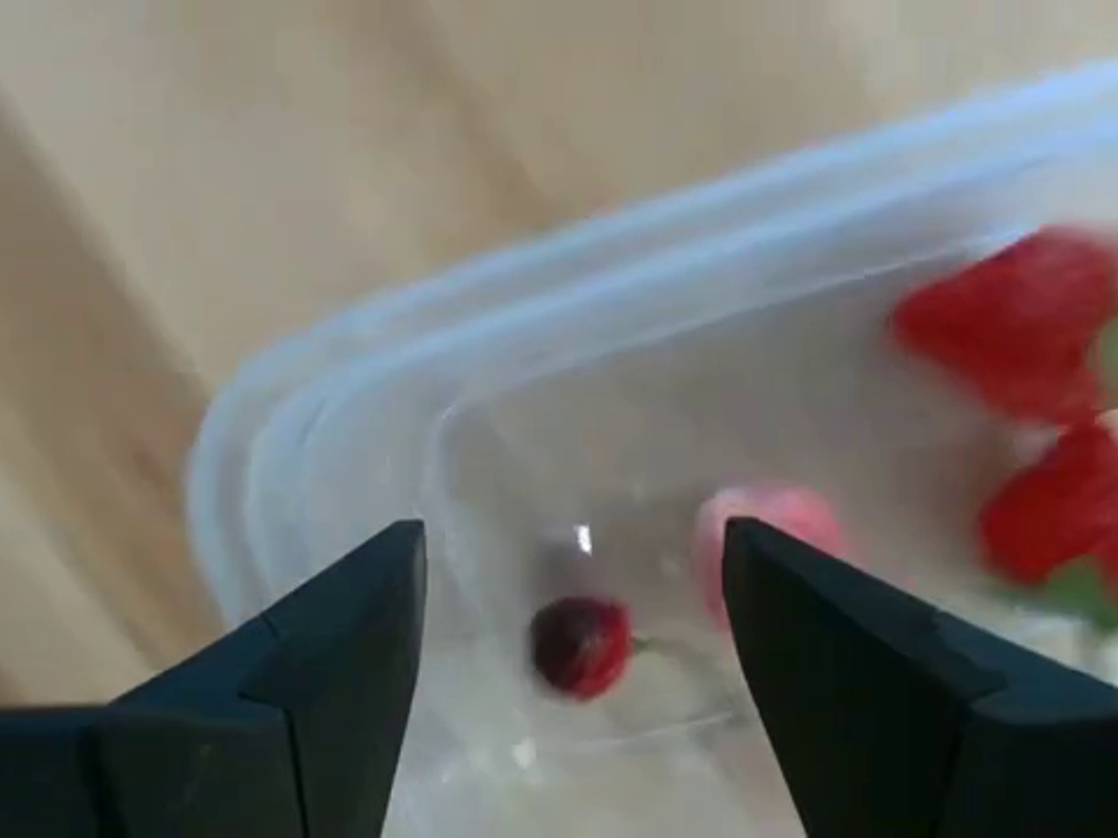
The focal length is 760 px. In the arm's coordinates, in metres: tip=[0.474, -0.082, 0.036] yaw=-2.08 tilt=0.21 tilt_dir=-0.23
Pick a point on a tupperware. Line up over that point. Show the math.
Tupperware: pixel (646, 361)
Going straight down, the gripper lands at: (572, 495)
Offset right in the picture ~ 0.013 m
Offset up in the picture ~ 0.026 m
Picture right, in the arm's axes = (cos(yaw), sin(yaw)) = (cos(-2.08), sin(-2.08)) = (-0.487, -0.873)
Picture up, in the arm's axes = (-sin(yaw), cos(yaw)) = (0.873, -0.487)
Move = offset right * picture right + offset up * picture up = 0.013 * (-0.487, -0.873) + 0.026 * (0.873, -0.487) = (0.016, -0.024) m
Goal = tip + move = (0.474, -0.082) + (0.016, -0.024) = (0.490, -0.106) m
Length of the move = sqrt(0.016**2 + (-0.024)**2) = 0.029 m
Lined up to begin with (within 0.02 m)? 0.029 >= 0.02, so no
